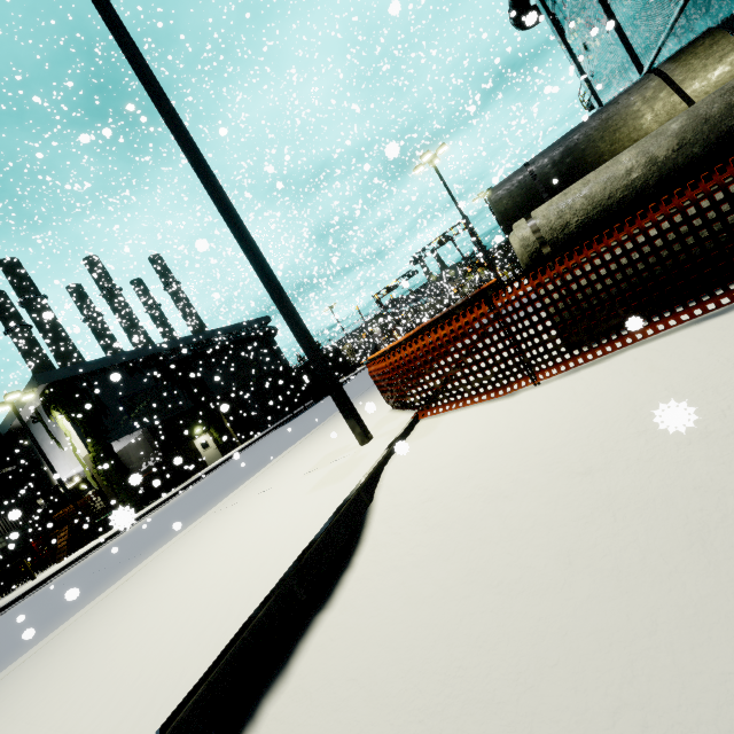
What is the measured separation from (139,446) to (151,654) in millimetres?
31109

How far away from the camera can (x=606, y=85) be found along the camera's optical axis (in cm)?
1911

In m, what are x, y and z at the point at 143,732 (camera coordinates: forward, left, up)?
(2.05, 1.25, -2.04)

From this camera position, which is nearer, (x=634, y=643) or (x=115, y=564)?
(x=634, y=643)

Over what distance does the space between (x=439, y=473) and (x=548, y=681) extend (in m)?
2.02

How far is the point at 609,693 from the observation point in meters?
1.45

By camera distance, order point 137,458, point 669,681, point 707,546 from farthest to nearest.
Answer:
point 137,458, point 707,546, point 669,681

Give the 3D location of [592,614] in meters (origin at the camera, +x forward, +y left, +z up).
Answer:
(1.77, -1.09, -1.19)

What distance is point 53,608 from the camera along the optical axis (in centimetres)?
945

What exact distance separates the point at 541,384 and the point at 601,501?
7.06 feet

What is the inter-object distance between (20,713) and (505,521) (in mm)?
4683

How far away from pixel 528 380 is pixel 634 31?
17487 mm

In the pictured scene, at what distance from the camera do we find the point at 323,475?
529cm

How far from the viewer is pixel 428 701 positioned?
183 centimetres

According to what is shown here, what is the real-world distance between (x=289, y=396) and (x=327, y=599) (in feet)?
89.3

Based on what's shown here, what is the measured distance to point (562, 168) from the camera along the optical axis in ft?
31.5

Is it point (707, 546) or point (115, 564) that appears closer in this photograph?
point (707, 546)

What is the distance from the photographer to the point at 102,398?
85.1ft

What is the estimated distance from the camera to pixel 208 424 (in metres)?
31.1

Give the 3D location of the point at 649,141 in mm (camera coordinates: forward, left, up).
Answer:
(4270, -3289, 2622)

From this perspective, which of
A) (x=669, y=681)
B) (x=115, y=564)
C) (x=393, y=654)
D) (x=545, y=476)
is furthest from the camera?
(x=115, y=564)

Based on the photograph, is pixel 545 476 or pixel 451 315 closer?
pixel 545 476

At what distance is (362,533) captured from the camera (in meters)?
3.81
